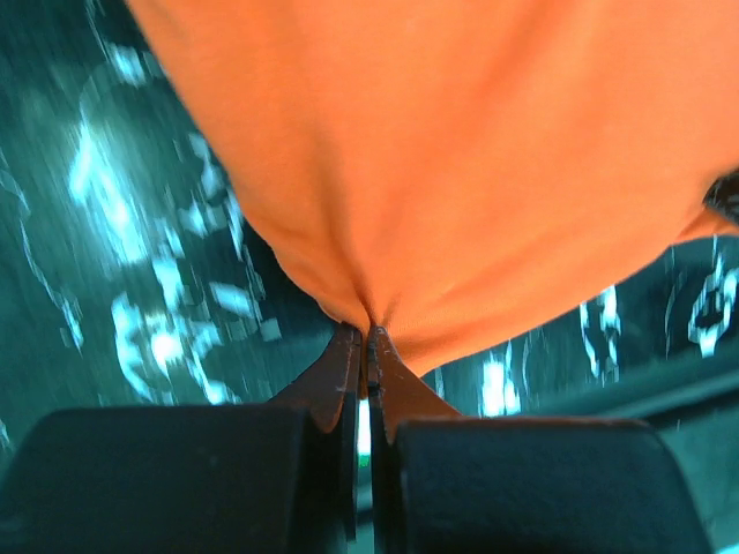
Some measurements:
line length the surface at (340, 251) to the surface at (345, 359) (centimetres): 4.0
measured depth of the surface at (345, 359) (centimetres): 10.9
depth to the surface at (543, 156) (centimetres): 14.4
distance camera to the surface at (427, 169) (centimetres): 13.6
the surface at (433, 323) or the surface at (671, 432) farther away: surface at (671, 432)
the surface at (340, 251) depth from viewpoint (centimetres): 13.6
